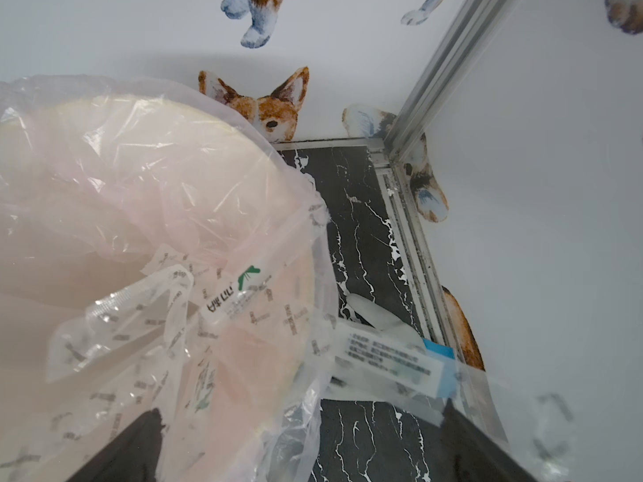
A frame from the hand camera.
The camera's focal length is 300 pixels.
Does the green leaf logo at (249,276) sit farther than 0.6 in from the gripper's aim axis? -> Yes.
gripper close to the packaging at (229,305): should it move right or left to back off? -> Right.
